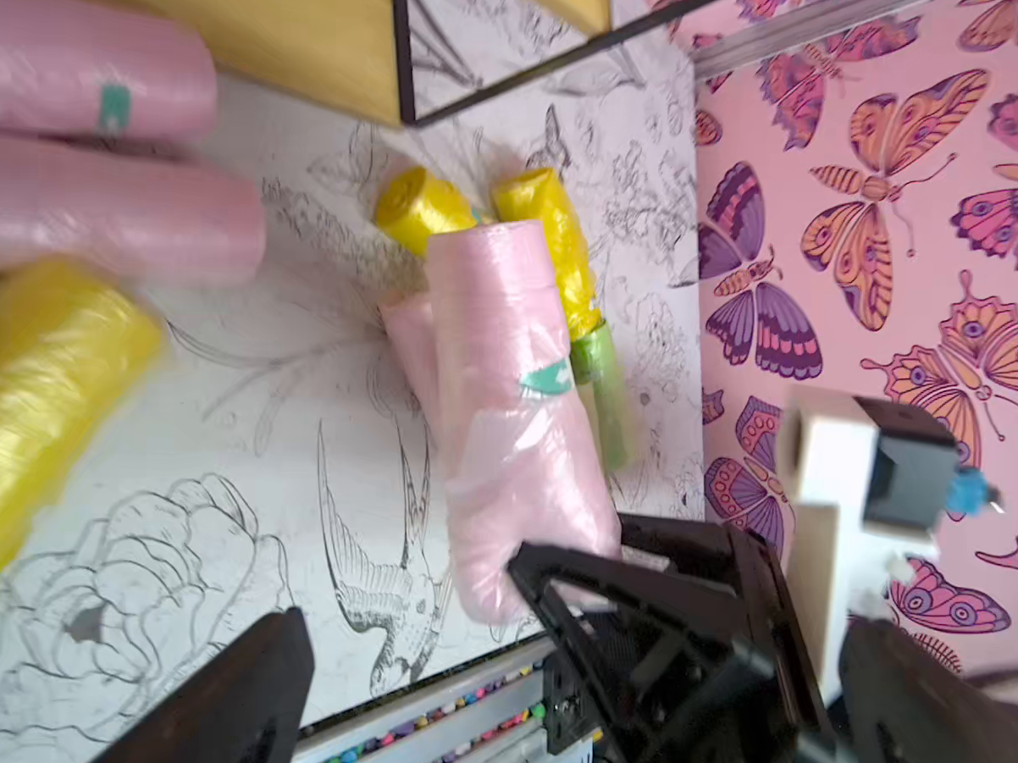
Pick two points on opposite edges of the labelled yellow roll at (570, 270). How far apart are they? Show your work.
Actual size ≈ 14.1 cm
Edges: (517, 177), (601, 322)
Size in pixels = √((601 − 517)² + (322 − 177)²) = 168 px
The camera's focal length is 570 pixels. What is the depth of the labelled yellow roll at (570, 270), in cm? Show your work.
Depth = focal length × actual size / size in pixels = 570 × 14.1 / 168 = 47.8 cm
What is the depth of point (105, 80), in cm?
23.3
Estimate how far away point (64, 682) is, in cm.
23.7
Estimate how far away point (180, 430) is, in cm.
28.0
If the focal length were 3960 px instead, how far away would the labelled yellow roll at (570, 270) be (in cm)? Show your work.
Depth = focal length × actual size / size in pixels = 3960 × 14.1 / 168 = 332.4 cm
